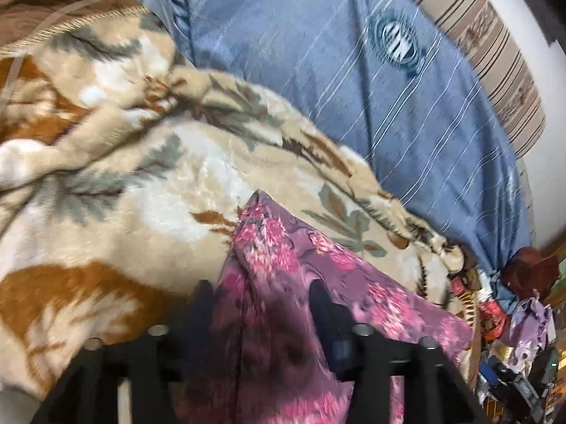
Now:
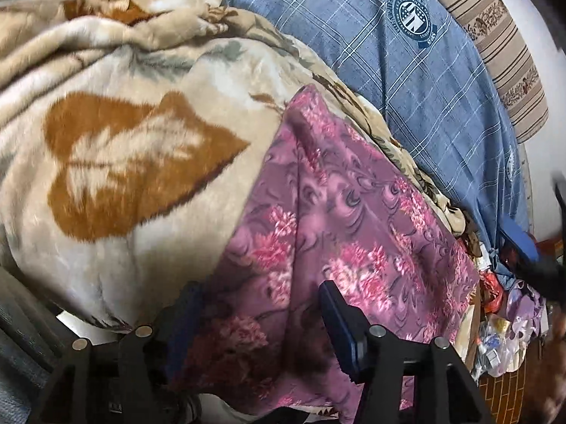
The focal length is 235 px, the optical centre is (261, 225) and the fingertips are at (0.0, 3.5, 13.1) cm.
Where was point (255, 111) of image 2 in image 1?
[198, 243]
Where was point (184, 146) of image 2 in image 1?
[120, 317]
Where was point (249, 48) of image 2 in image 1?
[189, 148]
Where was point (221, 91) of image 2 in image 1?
[154, 226]
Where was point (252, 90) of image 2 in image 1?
[197, 205]
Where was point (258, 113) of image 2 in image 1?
[201, 244]
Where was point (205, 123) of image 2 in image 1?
[137, 284]
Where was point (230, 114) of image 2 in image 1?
[165, 261]
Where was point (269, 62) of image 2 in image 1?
[217, 157]
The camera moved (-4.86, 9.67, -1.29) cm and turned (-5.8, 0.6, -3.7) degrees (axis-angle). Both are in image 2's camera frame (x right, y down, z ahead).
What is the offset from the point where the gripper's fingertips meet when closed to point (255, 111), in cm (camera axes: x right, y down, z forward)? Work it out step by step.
In image 1: (198, 243)
Lens distortion: too large to triangulate
Depth by eye ≈ 19.8 cm
Right of the camera ≈ -0.5 cm
Down from the camera ≈ -10.4 cm
Offset = (right, down, depth) − fingertips = (-0.5, -10.4, 19.8) − (0.0, 3.5, 13.1) = (-0.5, -13.9, 6.7) cm
Would the fingertips close on that exact spot? no
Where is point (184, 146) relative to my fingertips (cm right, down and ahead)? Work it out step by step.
In image 1: (120, 317)
Lens distortion: too large to triangulate
Depth by eye ≈ 14.4 cm
Right of the camera ≈ -5.1 cm
Down from the camera ≈ -5.2 cm
Offset = (right, down, depth) − fingertips = (-5.1, -5.2, 14.4) − (0.0, 3.5, 13.1) = (-5.1, -8.7, 1.3) cm
Would the fingertips close on that exact spot? no
